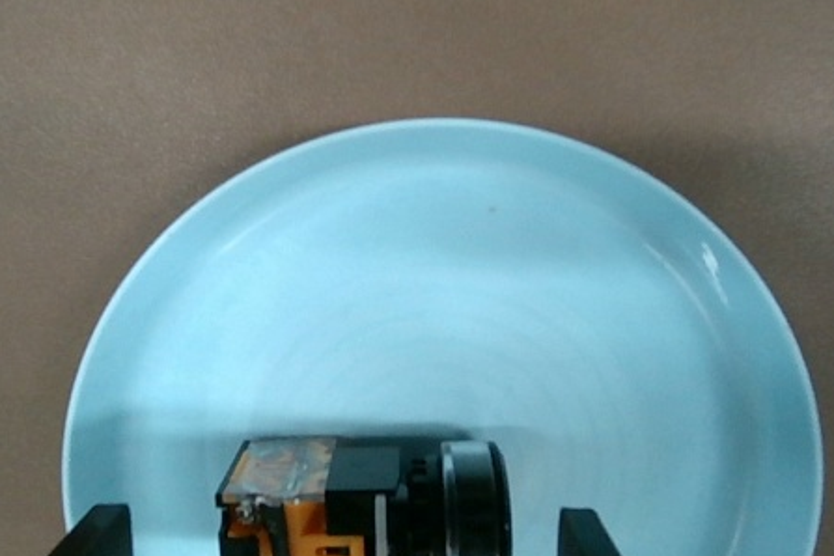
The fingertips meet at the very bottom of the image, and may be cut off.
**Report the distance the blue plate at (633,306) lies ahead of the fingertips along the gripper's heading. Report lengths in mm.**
19 millimetres

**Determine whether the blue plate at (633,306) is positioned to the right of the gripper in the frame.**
Yes

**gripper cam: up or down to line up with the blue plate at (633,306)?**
Up

